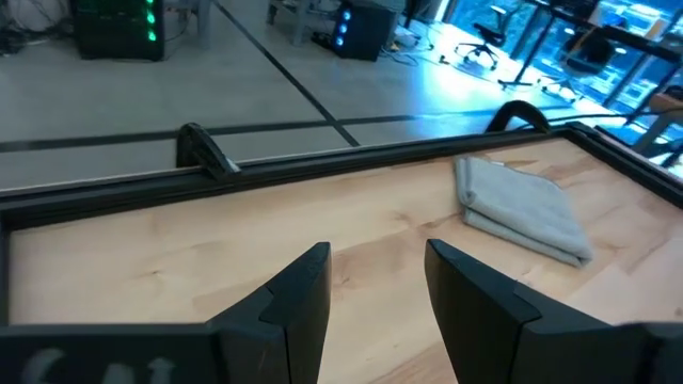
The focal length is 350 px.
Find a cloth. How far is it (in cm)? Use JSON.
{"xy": [515, 204], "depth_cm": 40.9}
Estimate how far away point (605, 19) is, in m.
3.406
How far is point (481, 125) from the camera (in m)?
2.875
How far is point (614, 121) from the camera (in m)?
3.395
